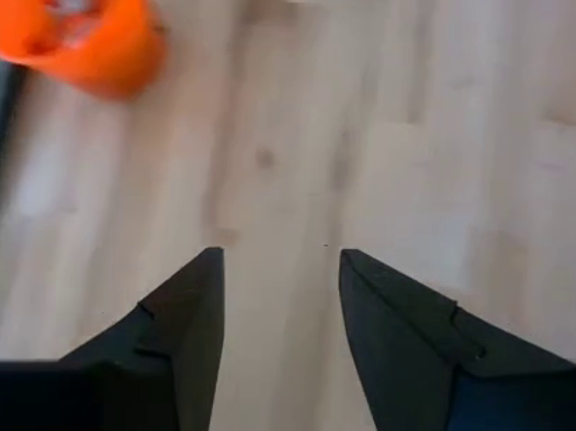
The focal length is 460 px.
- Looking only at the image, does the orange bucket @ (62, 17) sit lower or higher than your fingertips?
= higher
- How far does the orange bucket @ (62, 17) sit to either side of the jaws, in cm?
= 17.4 left
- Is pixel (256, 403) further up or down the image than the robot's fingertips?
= down
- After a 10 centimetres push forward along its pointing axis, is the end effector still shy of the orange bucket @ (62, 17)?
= yep
